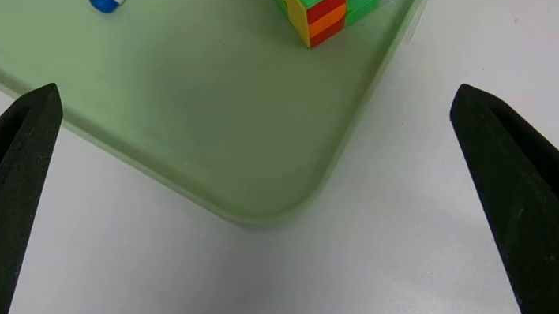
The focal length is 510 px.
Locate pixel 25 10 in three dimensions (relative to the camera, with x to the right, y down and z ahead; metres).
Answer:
(-0.137, -0.079, 0.256)

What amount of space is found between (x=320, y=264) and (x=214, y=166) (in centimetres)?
6.6

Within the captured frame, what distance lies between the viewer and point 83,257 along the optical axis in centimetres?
24.9

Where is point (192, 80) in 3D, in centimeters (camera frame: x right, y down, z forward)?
(-4.3, -3.8, 24.8)

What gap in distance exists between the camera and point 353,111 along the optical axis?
243 millimetres

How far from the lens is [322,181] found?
240mm

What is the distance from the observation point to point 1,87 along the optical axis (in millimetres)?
248

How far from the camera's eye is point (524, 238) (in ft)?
0.32

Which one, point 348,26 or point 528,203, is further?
point 348,26

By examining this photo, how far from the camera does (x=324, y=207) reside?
24.3 cm

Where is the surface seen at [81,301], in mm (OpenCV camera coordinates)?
(-98, 72, 248)

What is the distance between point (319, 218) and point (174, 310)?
0.08 metres

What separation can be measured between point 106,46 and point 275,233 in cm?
12.7

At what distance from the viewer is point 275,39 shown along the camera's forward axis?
24.7cm

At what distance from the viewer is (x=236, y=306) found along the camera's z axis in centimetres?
24.3

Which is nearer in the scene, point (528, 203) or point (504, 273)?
point (528, 203)

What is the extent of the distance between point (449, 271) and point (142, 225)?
14.2 cm

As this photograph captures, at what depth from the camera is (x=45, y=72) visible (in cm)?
25.3

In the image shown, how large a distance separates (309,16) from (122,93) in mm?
106

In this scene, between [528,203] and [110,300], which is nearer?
[528,203]

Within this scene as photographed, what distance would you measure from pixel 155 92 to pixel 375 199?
11.7 cm
